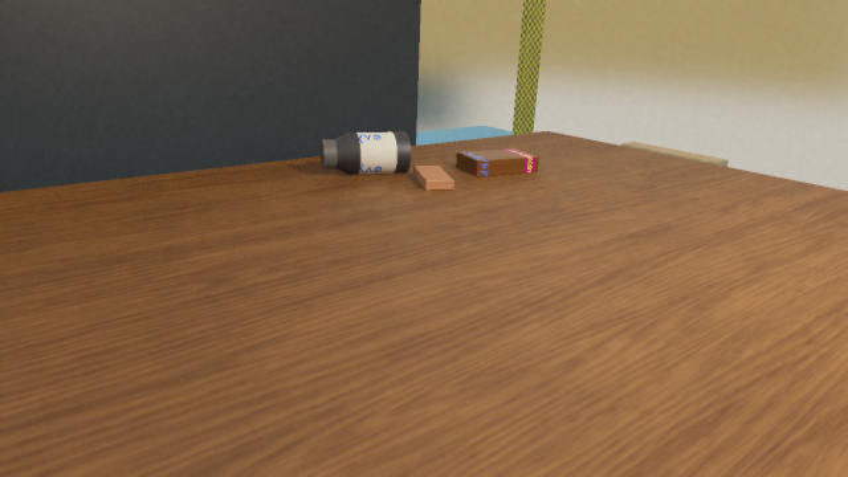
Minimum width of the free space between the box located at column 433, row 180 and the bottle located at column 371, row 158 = 0.5 centimeters
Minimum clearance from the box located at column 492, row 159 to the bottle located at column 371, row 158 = 6.5 centimeters
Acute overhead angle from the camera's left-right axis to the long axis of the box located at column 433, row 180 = 78°
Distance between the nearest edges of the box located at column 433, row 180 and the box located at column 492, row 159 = 3.4 centimeters
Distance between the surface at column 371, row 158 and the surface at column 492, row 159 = 13.1 centimeters
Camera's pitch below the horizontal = 19°
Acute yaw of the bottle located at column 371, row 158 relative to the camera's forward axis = 72°
